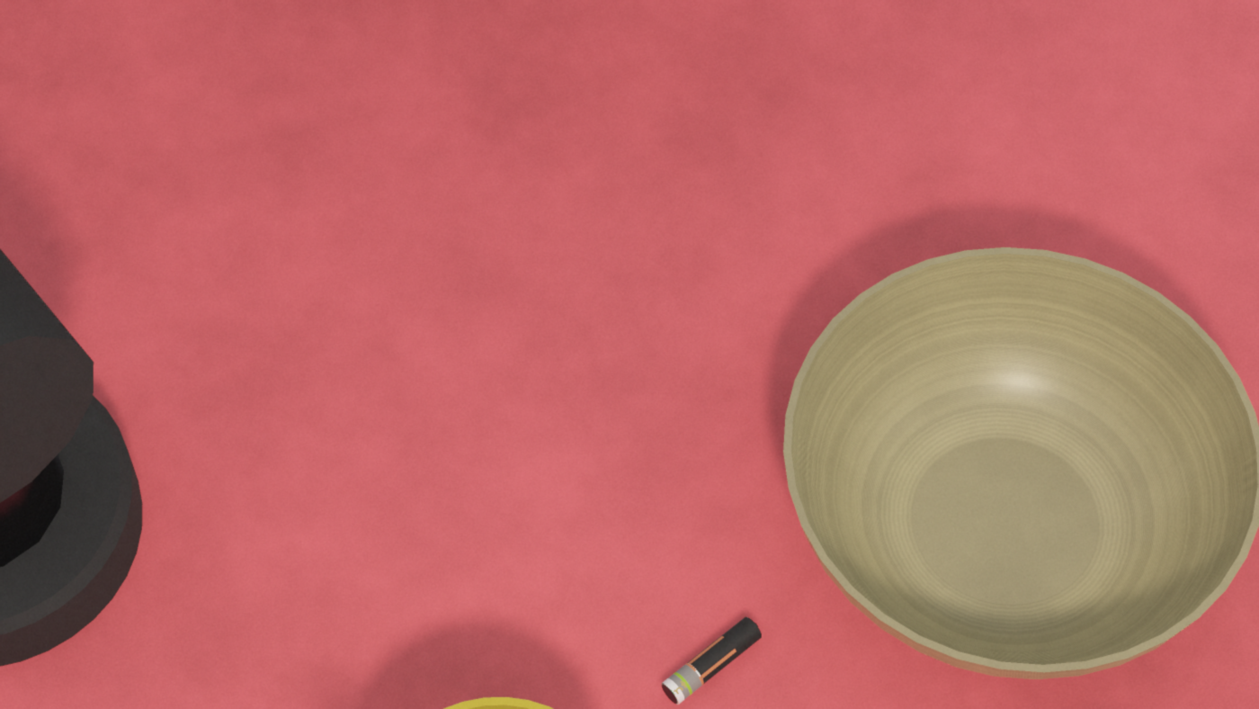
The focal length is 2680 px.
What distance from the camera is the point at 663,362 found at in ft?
3.68

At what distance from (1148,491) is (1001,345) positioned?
0.08 m

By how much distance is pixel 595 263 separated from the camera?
3.764 ft

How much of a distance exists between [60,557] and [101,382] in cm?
10.4

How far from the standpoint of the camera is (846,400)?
1.08m

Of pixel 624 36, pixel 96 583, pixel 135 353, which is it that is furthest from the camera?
pixel 624 36

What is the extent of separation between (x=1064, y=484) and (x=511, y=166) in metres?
0.28

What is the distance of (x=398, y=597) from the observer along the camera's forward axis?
1.07 meters

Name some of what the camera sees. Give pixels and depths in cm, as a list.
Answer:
- battery [711, 660]: 104.3 cm

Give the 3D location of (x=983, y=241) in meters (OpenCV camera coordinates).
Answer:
(0.152, -0.049, 1.153)

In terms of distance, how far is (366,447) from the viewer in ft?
3.62

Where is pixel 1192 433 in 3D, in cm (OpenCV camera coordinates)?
(22.5, 3.1, 106.9)

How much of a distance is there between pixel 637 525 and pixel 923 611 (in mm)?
121

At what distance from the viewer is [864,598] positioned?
998mm

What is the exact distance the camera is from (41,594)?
3.379 feet

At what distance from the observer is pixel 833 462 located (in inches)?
42.14

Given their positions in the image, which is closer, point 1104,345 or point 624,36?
point 1104,345

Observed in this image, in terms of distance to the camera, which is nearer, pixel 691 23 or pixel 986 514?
pixel 986 514
